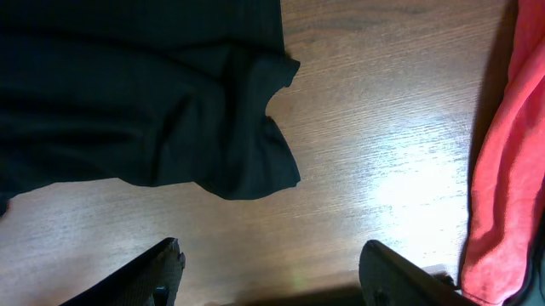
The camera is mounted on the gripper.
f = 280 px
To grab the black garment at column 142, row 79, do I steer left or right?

left

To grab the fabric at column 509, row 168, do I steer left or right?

right

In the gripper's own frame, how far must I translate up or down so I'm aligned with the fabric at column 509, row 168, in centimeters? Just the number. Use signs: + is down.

5.8

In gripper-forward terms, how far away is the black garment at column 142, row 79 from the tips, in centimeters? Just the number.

19.2

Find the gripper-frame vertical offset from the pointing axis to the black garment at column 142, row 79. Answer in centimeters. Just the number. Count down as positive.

-2.6

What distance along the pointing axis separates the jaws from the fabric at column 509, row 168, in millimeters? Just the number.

173

